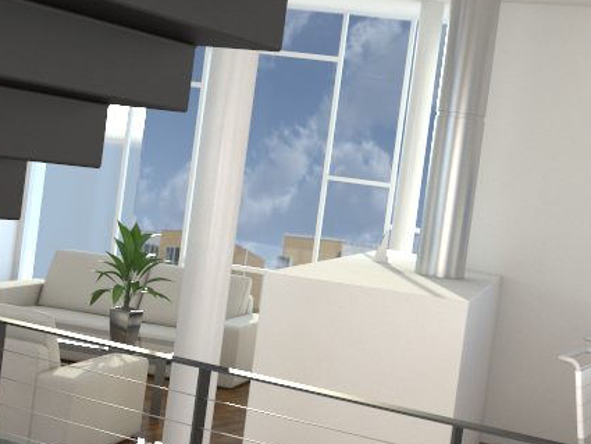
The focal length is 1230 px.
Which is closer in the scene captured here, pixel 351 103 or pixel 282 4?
pixel 282 4

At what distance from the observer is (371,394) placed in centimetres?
441

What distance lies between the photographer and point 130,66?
282cm

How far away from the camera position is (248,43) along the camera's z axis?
282cm

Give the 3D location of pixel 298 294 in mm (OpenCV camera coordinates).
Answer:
(11, 262, 4472)

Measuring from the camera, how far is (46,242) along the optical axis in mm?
9504

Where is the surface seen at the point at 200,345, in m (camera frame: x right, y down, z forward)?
(-0.29, 0.38, 3.82)

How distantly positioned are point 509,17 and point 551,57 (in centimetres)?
31

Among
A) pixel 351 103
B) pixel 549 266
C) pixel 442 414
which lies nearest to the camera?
pixel 442 414

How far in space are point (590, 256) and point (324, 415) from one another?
2.04m

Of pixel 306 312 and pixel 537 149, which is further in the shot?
pixel 537 149

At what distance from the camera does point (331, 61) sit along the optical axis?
898 centimetres

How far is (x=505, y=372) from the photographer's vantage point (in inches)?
241

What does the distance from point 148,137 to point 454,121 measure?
4.34 m

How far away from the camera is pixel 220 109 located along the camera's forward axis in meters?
3.80

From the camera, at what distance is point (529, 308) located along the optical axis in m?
6.06

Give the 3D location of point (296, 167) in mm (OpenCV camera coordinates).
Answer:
(11, -398, 9038)

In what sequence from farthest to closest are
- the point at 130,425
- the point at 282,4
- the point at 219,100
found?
the point at 130,425 → the point at 219,100 → the point at 282,4

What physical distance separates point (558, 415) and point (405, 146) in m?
2.38

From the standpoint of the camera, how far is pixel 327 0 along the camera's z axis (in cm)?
837

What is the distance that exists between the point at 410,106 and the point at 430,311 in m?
3.59

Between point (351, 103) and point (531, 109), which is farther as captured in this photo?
point (351, 103)

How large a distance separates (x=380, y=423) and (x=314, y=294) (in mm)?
518
